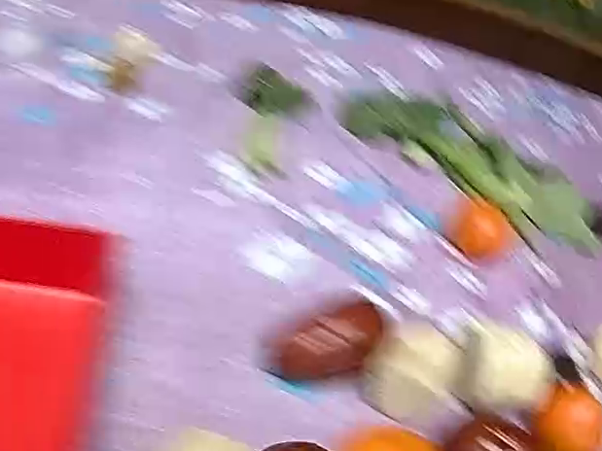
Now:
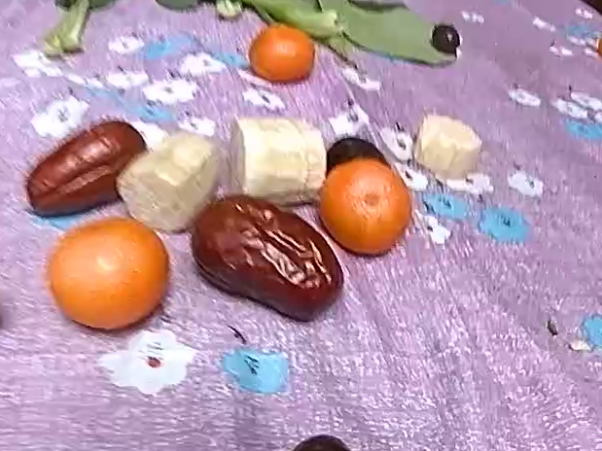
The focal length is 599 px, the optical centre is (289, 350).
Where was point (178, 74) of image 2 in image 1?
[380, 227]
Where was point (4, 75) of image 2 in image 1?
[202, 181]
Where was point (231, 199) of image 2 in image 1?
[479, 415]
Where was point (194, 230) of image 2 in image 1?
[448, 442]
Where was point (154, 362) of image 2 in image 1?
out of view
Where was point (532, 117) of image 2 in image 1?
out of view
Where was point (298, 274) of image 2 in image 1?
out of view
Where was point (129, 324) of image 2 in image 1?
out of view
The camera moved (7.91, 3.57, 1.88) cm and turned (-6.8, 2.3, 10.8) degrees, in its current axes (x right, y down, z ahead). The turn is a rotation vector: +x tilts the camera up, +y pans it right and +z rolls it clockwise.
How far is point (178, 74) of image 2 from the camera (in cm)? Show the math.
Same point in image 1: (380, 227)
Lens distortion: too large to triangulate
Depth ≈ 28.4 cm
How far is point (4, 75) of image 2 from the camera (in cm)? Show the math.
Same point in image 1: (202, 181)
Lens distortion: too large to triangulate
Depth ≈ 27.9 cm
